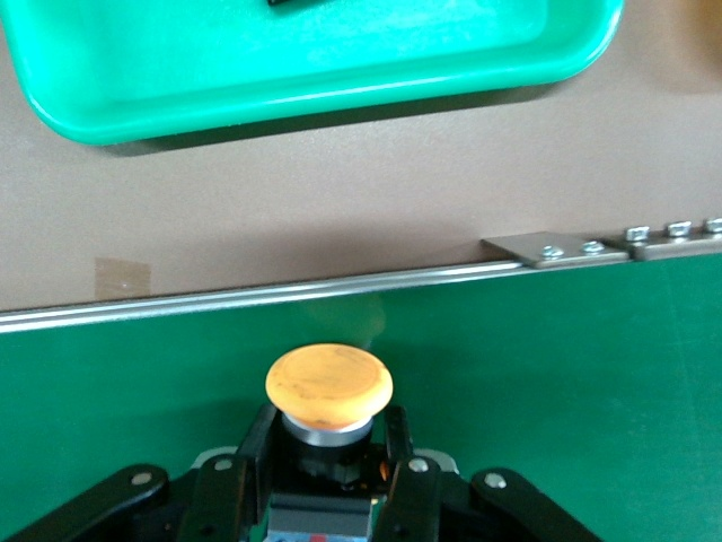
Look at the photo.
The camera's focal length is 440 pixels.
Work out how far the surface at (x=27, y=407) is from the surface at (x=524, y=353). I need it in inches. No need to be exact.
Around 7 inches.

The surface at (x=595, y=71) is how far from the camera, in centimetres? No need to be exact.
Maybe 20 centimetres.

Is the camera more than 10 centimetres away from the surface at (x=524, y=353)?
yes

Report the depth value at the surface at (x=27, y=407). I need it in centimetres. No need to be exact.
The camera is 16 centimetres from the surface at (x=27, y=407).

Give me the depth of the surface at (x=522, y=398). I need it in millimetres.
That's 161 millimetres.

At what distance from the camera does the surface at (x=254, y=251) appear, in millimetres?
224 millimetres.

